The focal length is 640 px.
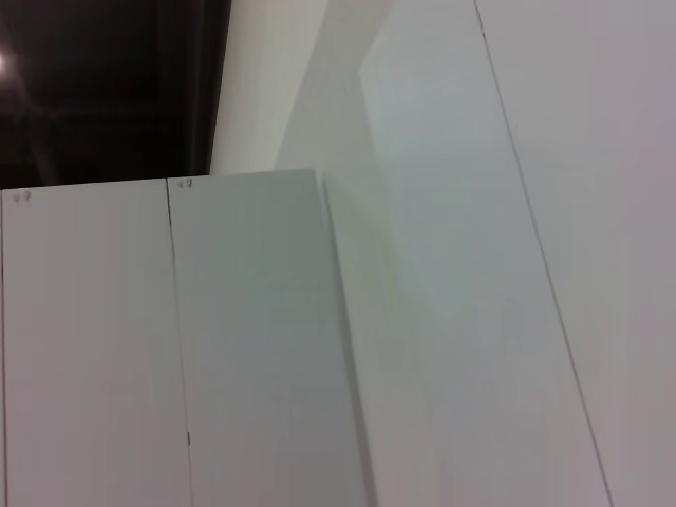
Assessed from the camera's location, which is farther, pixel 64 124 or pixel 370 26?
pixel 64 124

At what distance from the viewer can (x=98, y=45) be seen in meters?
4.340

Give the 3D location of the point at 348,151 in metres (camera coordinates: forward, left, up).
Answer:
(1.280, -0.006, 0.208)

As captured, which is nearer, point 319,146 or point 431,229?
point 431,229

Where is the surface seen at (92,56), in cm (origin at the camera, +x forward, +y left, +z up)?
(441.9, 172.9, 136.2)

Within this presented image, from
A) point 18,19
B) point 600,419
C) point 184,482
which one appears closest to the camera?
point 600,419

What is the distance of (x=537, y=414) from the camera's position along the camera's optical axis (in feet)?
2.342

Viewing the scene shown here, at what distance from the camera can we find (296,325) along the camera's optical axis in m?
1.434

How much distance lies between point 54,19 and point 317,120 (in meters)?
3.413

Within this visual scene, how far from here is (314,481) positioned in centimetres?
132.6

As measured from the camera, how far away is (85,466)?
4.267ft

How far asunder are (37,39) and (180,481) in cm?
385.7

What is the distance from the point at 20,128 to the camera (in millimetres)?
4713

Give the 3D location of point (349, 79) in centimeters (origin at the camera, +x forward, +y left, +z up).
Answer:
(123.4, -0.7, 33.8)

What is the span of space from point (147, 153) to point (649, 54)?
5271 millimetres

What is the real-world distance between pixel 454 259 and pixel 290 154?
966mm

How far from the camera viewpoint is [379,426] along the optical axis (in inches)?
48.26

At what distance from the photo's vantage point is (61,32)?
4.208 metres

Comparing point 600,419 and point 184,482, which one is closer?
point 600,419

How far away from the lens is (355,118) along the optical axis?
121.9 centimetres

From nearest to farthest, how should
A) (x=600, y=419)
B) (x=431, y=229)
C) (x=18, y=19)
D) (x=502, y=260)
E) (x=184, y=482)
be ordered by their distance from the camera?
(x=600, y=419), (x=502, y=260), (x=431, y=229), (x=184, y=482), (x=18, y=19)

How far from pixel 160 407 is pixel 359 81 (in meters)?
0.782

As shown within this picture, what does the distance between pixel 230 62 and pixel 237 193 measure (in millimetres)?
1359
